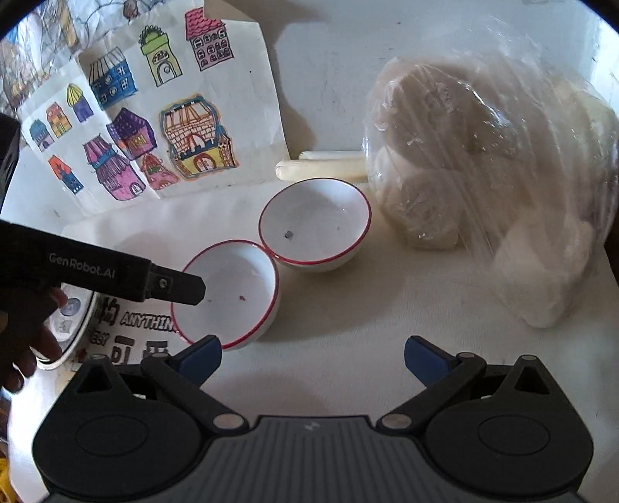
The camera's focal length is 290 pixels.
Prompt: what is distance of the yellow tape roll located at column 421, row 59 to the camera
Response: yellow tape roll not visible

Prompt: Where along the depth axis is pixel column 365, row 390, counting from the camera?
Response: about 7.0 in

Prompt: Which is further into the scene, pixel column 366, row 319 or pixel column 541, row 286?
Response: pixel column 366, row 319

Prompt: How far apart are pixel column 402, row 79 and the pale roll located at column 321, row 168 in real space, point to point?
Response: about 5.7 in

